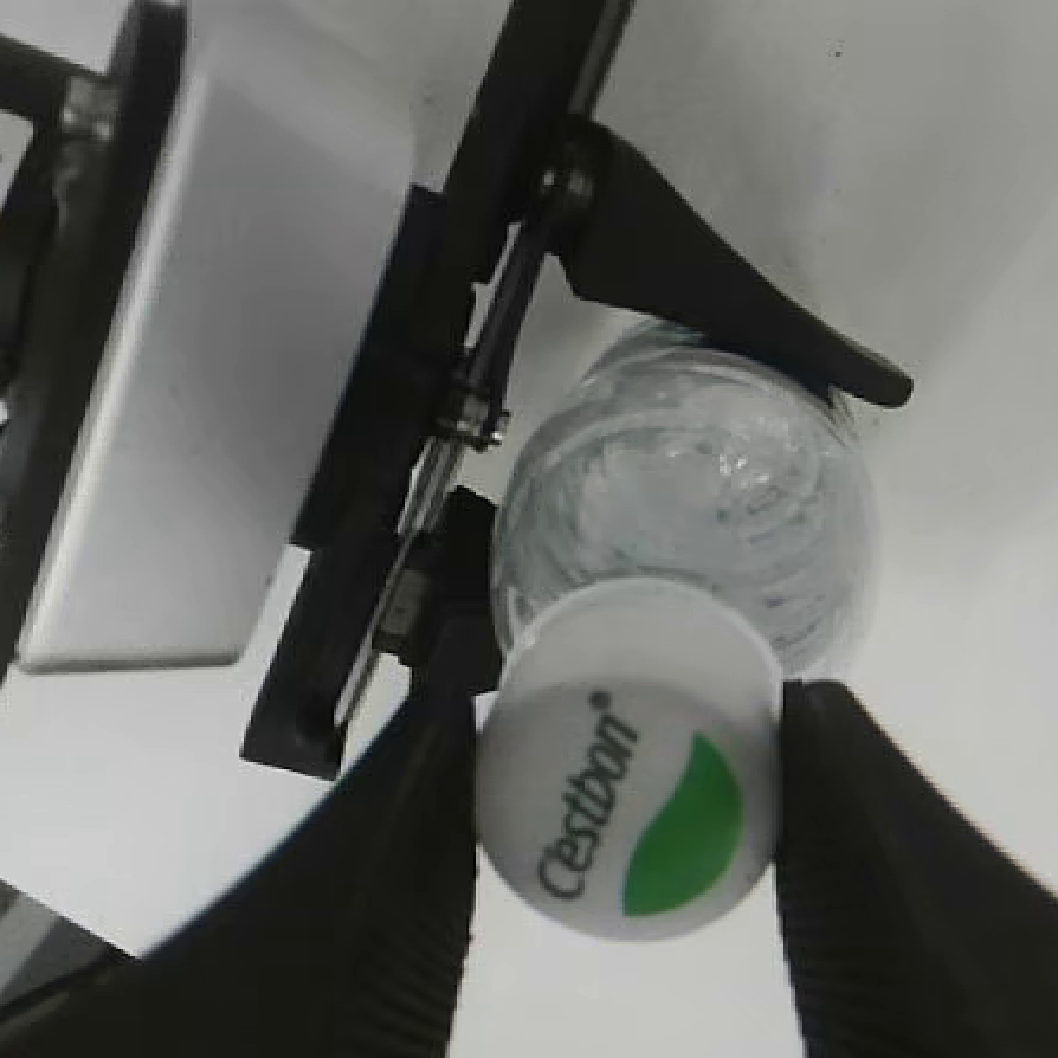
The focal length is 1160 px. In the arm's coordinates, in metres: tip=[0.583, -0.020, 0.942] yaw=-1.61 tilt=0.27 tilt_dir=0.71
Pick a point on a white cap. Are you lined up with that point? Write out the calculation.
White cap: at (630, 794)
Spot straight below the gripper: (632, 769)
Gap right in the image ≈ 0.001 m
Gap up in the image ≈ 0.000 m
Image right, in the arm's axes = (cos(yaw), sin(yaw)) = (cos(-1.61), sin(-1.61)) = (-0.039, -0.999)
Image up, in the arm's axes = (-sin(yaw), cos(yaw)) = (0.999, -0.039)
Move = gap right · image right + gap up · image up = 0.001 · (-0.039, -0.999) + 0.000 · (0.999, -0.039) = (0.000, -0.001) m
Target = tip + move = (0.583, -0.020) + (0.000, -0.001) = (0.583, -0.021) m
Distance to move = √(0.000² + (-0.001)²) = 0.001 m
Lined up (within 0.02 m)? 0.001 < 0.02, so yes
